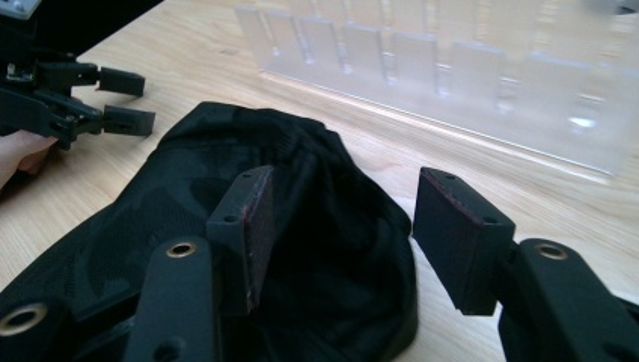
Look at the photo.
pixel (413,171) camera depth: 0.221 metres.
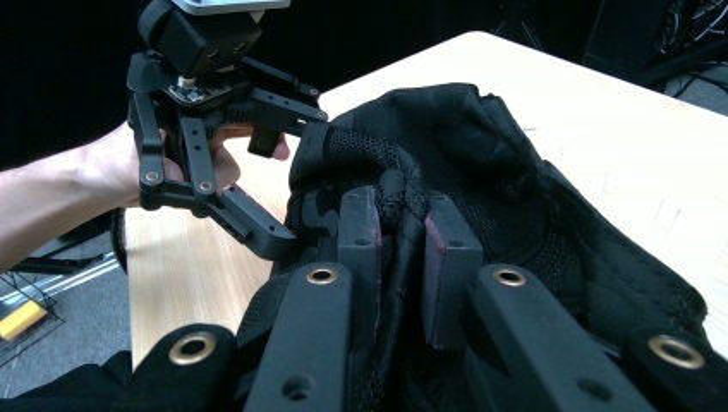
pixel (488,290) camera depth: 0.068 metres.
